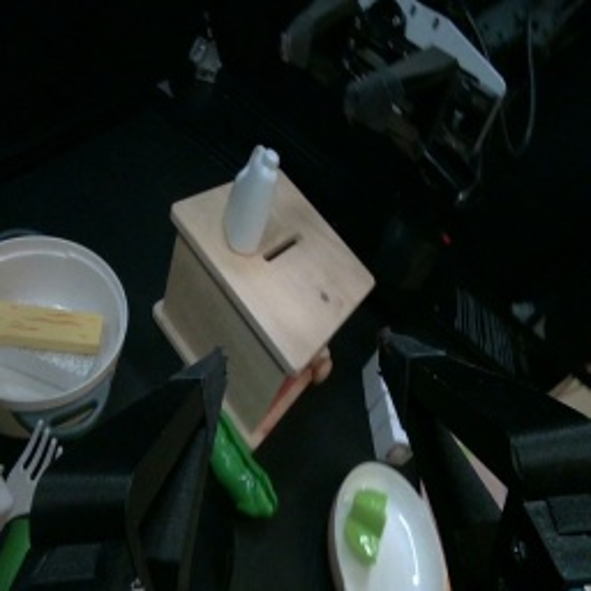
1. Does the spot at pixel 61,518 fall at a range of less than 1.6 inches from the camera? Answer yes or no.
No
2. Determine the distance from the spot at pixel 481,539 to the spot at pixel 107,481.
3.8 inches
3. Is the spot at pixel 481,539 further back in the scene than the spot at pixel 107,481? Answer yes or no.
Yes
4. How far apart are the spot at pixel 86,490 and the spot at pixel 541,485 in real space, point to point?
3.5 inches
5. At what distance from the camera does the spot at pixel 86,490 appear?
2.7 inches
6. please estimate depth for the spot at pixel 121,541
2.7 inches
